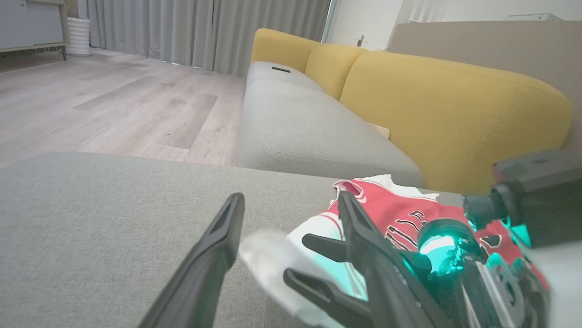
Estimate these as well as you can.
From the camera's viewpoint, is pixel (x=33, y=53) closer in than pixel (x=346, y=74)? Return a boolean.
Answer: False
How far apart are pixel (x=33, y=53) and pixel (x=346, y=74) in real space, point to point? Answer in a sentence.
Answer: The real-world distance between pixel (x=33, y=53) and pixel (x=346, y=74) is approximately 2.96 metres.
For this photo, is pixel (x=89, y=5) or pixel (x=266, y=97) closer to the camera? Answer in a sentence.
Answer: Between pixel (x=89, y=5) and pixel (x=266, y=97), the one more in the foreground is pixel (x=266, y=97).
